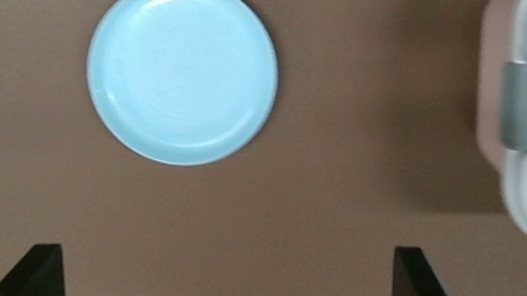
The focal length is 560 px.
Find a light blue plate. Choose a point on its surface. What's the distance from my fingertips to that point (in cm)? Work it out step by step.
Where the fingertips would meet: pixel (227, 278), depth ~ 16.4 cm
Light blue plate: pixel (182, 64), depth ~ 56.4 cm
Forward = object depth - fingertip depth = 56.4 - 16.4 = 40.0 cm
Right of the fingertips ~ -7.0 cm
Down from the fingertips ~ -6.5 cm
Distance = sqrt(forward**2 + right**2 + down**2) = sqrt(40.0**2 + (-7.0)**2 + (-6.5)**2) = 41.1 cm
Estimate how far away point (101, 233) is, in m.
0.597
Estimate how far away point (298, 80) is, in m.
0.569
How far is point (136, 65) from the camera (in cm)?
56.5
